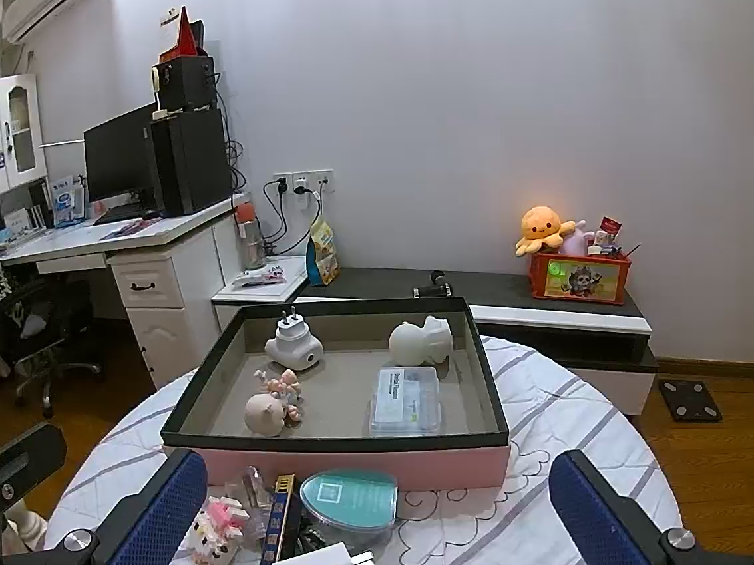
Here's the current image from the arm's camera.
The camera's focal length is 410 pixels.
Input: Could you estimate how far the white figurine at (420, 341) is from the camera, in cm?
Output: 43.3 centimetres
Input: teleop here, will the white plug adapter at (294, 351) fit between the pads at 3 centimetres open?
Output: no
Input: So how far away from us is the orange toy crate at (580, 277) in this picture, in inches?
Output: 47.4 inches
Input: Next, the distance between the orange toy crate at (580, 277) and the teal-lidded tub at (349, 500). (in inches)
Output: 47.0 inches
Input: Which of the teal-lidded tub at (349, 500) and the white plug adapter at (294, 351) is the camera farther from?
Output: the white plug adapter
